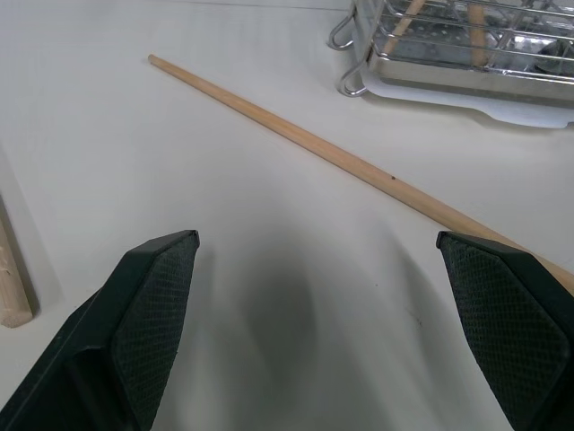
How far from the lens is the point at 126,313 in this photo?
0.061 metres

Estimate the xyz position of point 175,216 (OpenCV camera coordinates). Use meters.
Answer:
(-0.044, 0.000, 0.139)

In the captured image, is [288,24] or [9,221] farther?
[288,24]

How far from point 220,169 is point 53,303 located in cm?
8.1

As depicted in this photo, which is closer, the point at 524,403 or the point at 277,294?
the point at 524,403

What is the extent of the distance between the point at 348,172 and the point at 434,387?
0.097 m

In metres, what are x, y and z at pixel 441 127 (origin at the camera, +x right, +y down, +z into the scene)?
(0.091, -0.053, 0.209)

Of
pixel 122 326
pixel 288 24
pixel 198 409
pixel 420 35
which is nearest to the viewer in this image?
pixel 122 326

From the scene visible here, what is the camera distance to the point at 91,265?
12.3cm

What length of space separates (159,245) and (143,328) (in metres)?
0.022

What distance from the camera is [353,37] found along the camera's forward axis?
219mm

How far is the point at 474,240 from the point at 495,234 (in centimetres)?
7.7

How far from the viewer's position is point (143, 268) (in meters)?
0.070

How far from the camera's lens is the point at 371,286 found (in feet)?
0.432

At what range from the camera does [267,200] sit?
151mm

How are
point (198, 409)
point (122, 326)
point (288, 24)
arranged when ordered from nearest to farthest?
point (122, 326), point (198, 409), point (288, 24)

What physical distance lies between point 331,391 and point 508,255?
65 millimetres

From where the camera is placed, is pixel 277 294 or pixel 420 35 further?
pixel 420 35

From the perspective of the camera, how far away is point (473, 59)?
0.627 ft

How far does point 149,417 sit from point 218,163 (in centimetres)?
11.3

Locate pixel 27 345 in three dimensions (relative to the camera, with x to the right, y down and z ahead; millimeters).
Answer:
(-78, 38, 104)

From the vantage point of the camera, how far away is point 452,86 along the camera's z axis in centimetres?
19.7

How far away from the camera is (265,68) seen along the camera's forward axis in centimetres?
21.9
